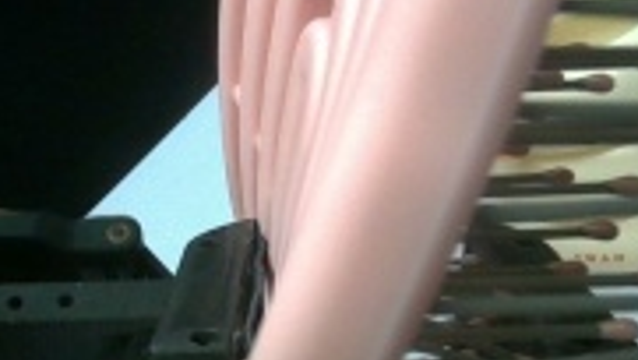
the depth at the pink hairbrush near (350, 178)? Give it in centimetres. 5.1 cm
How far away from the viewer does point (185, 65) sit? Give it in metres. 1.312 m
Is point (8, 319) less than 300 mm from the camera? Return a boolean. true
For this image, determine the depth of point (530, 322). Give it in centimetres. 7.5 cm
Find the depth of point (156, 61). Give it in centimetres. 127.5 cm
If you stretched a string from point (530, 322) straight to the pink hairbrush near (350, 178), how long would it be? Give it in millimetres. 34 mm
